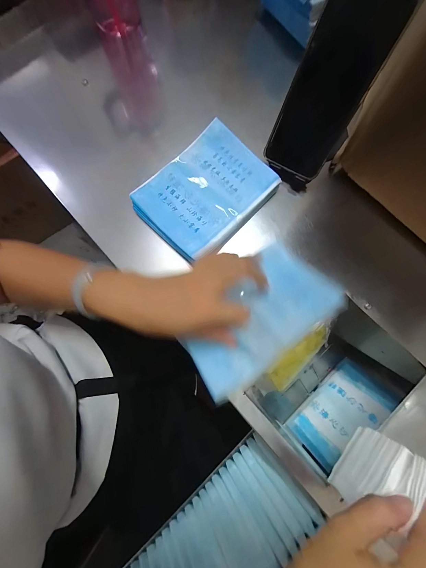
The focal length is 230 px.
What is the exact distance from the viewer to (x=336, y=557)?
0.144m

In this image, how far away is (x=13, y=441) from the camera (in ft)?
0.561

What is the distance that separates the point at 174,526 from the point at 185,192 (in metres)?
0.465

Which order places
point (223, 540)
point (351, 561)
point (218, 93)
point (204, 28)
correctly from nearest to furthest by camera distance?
point (351, 561) < point (223, 540) < point (204, 28) < point (218, 93)

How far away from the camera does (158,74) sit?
46.0 centimetres

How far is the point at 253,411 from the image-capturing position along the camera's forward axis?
26.1 cm

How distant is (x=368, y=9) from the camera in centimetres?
20.7

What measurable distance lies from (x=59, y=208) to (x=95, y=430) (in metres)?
0.927

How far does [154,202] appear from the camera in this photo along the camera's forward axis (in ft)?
0.994

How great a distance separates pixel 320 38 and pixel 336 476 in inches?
17.41

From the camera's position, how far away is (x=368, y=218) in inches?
13.33

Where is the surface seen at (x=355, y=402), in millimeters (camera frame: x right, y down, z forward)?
(228, 191, 362)

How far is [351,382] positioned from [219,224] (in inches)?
13.58

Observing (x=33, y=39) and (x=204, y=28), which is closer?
(x=33, y=39)

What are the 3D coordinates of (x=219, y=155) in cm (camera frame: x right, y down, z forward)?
(0.9, -17.7, 31.2)

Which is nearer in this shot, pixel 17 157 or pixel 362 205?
pixel 362 205

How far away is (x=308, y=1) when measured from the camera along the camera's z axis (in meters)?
0.308

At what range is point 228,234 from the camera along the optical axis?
0.963 feet

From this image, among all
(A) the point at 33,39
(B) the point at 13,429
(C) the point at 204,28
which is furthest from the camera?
(C) the point at 204,28

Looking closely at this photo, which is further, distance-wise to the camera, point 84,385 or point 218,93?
point 218,93

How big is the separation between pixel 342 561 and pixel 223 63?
0.788 meters

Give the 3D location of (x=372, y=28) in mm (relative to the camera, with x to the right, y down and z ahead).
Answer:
(153, -245, 217)

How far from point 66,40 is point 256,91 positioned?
1.405 feet
